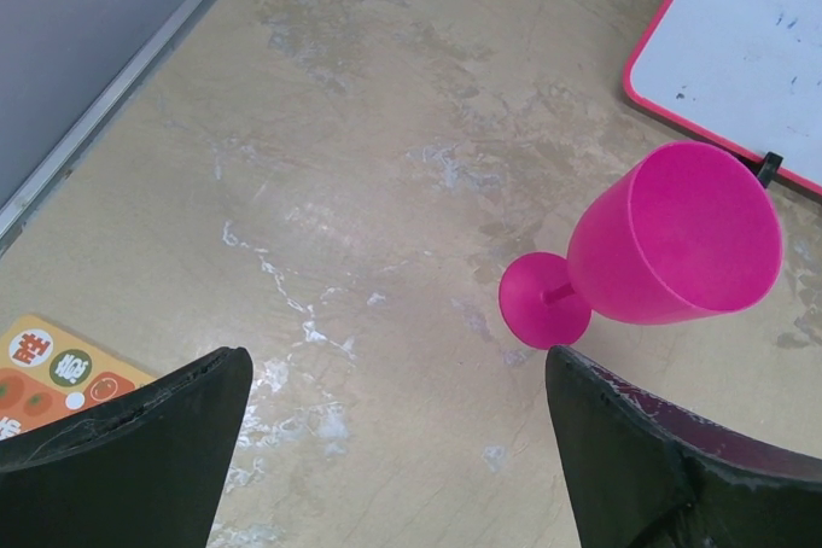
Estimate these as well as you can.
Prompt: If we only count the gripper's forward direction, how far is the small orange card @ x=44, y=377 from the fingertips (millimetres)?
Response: 73 mm or so.

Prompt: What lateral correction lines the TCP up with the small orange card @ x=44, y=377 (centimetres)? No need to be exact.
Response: Roughly 21 cm to the left.

